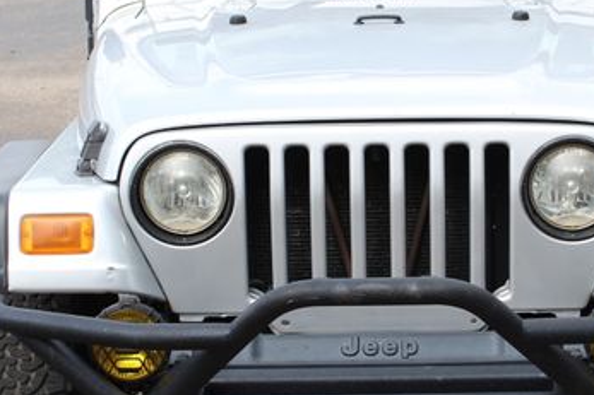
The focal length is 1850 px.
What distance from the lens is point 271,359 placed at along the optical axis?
3.75m

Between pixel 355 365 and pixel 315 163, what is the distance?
0.42 m

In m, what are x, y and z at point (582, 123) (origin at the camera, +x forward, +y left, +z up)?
(3.79, -0.59, 0.15)

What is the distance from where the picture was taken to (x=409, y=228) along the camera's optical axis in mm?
3866

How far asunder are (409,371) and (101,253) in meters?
0.68

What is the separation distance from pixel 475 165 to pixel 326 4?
1.15 metres

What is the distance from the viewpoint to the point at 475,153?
3.79m

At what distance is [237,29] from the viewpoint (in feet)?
14.9

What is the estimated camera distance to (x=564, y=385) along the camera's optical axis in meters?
3.62

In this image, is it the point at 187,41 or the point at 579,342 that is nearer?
the point at 579,342

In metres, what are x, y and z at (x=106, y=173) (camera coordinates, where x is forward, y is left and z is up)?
(3.91, 0.40, 0.05)

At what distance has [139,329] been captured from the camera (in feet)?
11.8

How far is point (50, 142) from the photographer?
183 inches

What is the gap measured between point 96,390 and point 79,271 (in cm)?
25

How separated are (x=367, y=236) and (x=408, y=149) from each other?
0.20 m

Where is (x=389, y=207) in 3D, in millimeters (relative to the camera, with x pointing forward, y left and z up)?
(3861, -193, -22)

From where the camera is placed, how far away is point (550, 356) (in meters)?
3.57

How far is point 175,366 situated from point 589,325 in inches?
33.3

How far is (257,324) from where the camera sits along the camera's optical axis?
353 cm

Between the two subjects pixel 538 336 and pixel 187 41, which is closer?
pixel 538 336
